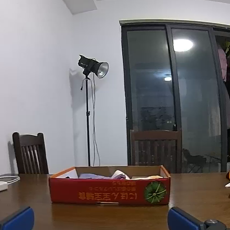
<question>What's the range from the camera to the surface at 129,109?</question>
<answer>234.1 centimeters</answer>
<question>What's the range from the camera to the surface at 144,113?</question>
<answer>235.0 centimeters</answer>
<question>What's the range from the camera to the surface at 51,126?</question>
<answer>172.2 centimeters</answer>
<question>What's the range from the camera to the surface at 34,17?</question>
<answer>145.2 centimeters</answer>
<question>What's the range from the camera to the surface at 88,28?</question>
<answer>241.7 centimeters</answer>
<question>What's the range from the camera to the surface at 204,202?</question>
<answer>46.8 centimeters</answer>
